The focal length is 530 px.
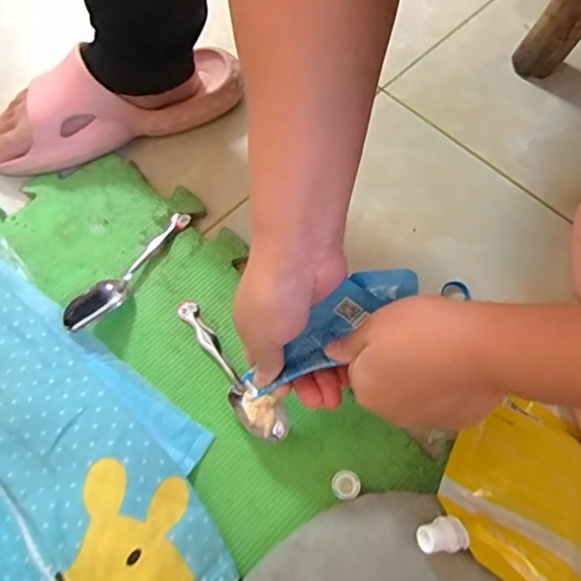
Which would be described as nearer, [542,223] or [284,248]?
[284,248]

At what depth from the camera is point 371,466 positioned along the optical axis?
1.269ft

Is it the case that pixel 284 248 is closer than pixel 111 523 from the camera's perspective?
Yes

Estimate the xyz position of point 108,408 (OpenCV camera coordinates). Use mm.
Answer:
(-132, 86, 380)

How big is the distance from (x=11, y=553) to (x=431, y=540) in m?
0.267

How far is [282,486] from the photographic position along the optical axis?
38.5 centimetres

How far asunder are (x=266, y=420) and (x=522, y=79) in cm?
44.1

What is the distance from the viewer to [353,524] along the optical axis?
0.342m

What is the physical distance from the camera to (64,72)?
0.481 meters

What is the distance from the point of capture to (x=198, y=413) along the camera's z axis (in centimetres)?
40.8

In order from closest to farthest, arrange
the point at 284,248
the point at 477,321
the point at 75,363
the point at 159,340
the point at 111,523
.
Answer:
1. the point at 477,321
2. the point at 284,248
3. the point at 111,523
4. the point at 75,363
5. the point at 159,340

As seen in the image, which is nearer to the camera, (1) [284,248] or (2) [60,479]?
(1) [284,248]

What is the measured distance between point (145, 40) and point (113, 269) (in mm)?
194

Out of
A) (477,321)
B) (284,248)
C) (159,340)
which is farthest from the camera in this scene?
(159,340)

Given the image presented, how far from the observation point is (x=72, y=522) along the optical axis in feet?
1.128

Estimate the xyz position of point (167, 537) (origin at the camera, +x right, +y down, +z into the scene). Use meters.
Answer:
(-0.080, 0.160, 0.342)

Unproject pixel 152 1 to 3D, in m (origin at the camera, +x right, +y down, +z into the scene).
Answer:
(-0.109, -0.230, 0.417)

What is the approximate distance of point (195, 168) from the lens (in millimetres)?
519

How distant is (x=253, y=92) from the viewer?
276mm

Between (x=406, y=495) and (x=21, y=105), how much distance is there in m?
0.493

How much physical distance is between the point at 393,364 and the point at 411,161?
0.963 feet

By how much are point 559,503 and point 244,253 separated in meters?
0.303

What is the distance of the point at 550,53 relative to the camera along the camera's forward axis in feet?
1.728
